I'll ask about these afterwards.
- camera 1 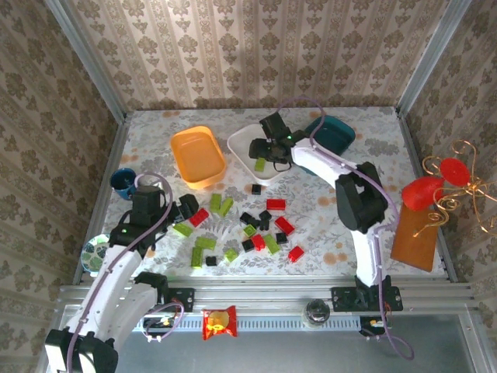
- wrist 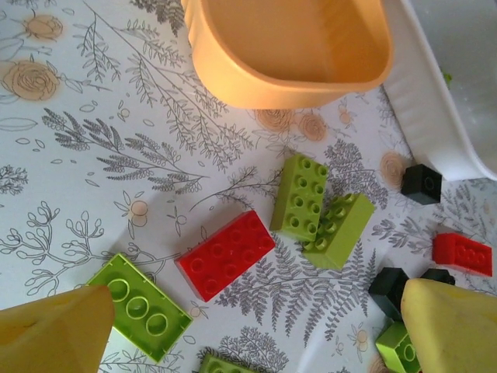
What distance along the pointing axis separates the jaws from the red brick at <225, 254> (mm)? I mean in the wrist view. 91
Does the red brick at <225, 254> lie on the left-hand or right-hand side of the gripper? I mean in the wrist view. left
